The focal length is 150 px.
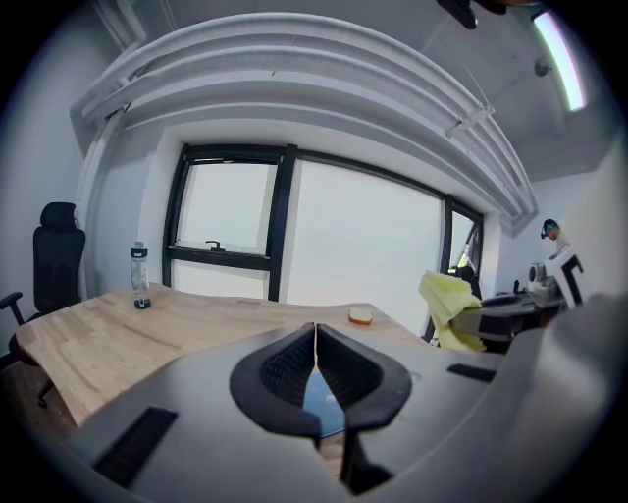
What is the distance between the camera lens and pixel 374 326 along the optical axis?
0.554 meters

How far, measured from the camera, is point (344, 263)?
1.172 meters

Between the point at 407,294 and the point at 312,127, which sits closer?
the point at 312,127

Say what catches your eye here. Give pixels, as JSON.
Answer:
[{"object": "notebook", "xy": [322, 404]}, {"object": "cloth", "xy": [449, 305]}]

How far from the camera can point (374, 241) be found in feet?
3.955

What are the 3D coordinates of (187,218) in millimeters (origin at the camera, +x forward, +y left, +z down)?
(974, 1021, -263)

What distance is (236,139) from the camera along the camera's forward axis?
896 mm

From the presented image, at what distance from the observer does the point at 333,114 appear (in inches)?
30.19

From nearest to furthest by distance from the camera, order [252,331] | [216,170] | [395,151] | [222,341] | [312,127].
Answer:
[222,341], [252,331], [312,127], [395,151], [216,170]

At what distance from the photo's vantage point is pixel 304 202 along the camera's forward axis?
111.4 centimetres

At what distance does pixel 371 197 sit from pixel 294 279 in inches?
36.99

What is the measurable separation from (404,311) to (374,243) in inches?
31.00

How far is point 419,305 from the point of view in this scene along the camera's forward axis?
51.55 inches

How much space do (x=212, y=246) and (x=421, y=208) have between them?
192.7 centimetres

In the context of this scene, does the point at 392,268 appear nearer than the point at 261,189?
No

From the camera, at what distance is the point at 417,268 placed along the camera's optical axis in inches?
50.50

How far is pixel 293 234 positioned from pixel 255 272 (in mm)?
405

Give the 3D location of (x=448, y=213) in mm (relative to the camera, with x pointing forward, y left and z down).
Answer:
(1252, -1468, -406)
